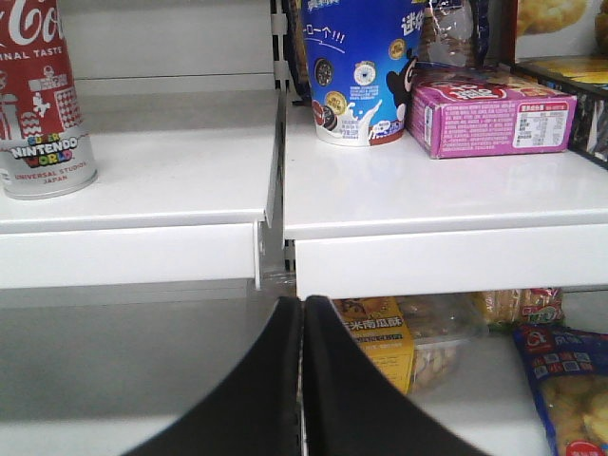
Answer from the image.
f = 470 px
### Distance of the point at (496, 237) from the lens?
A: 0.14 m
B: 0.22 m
B

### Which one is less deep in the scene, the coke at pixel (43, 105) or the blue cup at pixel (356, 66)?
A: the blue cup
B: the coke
B

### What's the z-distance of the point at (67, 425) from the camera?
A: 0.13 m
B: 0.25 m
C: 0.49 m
C

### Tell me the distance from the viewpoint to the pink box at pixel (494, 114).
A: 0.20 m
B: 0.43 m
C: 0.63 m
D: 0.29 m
D

